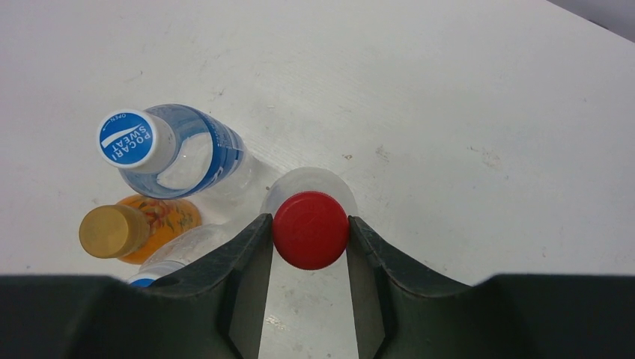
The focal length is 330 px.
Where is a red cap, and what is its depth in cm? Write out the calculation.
Location: (311, 218)
Edges: (310, 191), (310, 269)
Span in pixels = 269 - 191 = 78 px
True span ≈ 3.2 cm
Distance from the camera = focal length · true span / span in pixels = 330 · 3.2 / 78 = 13.5 cm
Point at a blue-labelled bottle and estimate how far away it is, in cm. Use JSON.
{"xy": [175, 152], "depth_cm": 17.4}
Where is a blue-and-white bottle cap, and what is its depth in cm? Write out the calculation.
Location: (135, 134)
Edges: (129, 169), (143, 111)
Span in pixels = √((143 - 129)² + (169 - 111)²) = 60 px
True span ≈ 2.8 cm
Distance from the camera = focal length · true span / span in pixels = 330 · 2.8 / 60 = 15.4 cm
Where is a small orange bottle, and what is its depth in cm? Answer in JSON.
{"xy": [126, 228], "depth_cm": 23.7}
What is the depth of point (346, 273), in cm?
34.9
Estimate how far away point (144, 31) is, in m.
0.377
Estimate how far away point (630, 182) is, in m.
0.359
